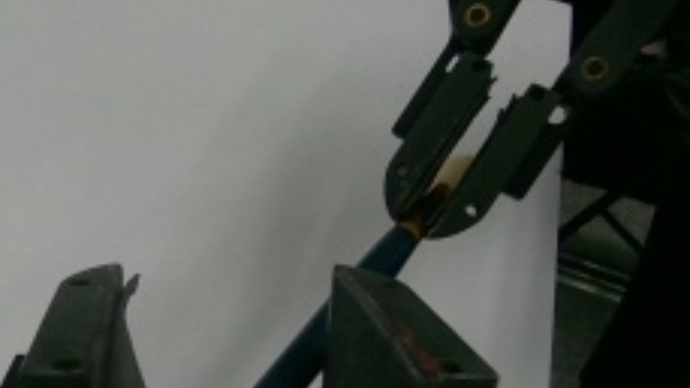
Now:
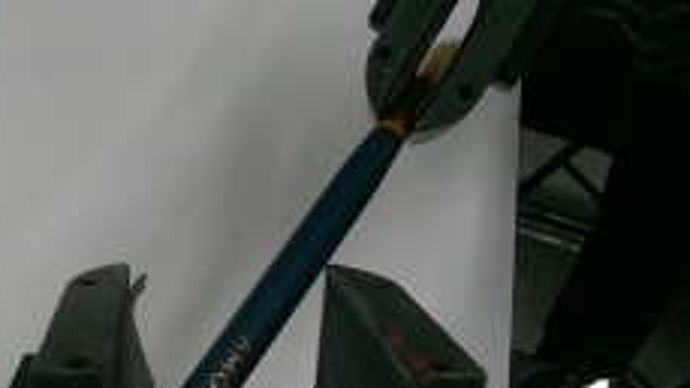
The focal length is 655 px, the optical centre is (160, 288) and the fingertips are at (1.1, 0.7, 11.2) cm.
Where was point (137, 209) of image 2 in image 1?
[176, 248]
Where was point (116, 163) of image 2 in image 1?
[158, 203]
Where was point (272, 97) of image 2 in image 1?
[317, 146]
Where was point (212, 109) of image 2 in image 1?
[256, 155]
